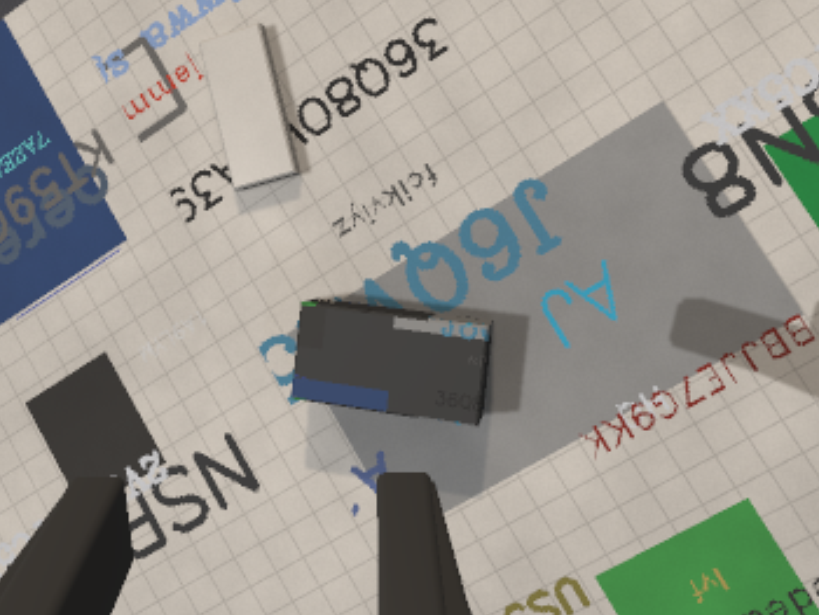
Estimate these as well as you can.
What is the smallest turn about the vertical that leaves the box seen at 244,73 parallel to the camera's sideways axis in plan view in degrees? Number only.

76

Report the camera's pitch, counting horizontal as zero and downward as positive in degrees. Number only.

79

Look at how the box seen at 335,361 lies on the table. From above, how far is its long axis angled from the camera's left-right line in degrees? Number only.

6

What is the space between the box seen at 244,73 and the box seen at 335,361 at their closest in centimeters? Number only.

4.2

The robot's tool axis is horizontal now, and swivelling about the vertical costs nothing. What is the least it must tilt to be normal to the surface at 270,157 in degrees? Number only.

90

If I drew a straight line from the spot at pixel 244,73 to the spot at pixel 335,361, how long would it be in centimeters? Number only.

10.1

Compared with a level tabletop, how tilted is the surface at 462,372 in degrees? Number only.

0

